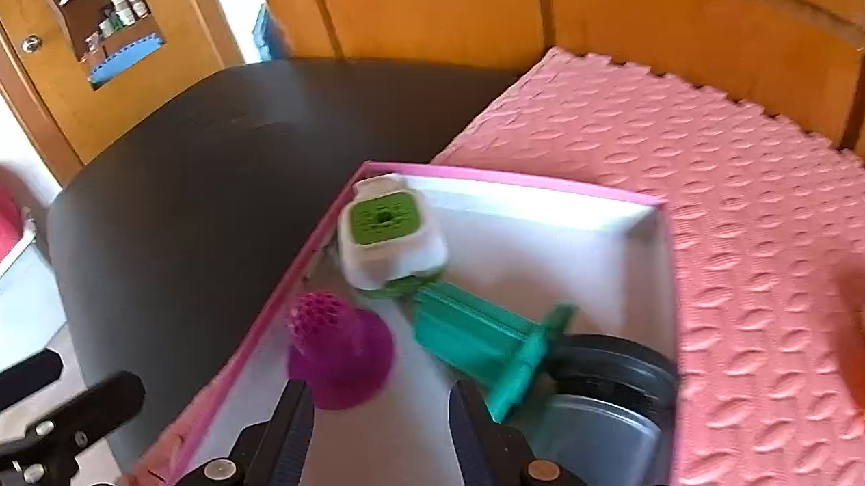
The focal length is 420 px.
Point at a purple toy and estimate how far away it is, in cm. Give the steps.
Location: (338, 358)
Opposite edges: (289, 333), (387, 380)
Apparent size = sqrt((387 - 289)^2 + (380 - 333)^2) = 109 px
True size: about 5.1 cm
Depth = focal length * true size / apparent size = 420 * 5.1 / 109 = 19.7 cm
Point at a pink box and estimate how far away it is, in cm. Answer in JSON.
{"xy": [660, 279], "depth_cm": 18.1}
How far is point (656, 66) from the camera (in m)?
0.344
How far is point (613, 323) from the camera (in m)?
0.186
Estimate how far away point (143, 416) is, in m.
0.236
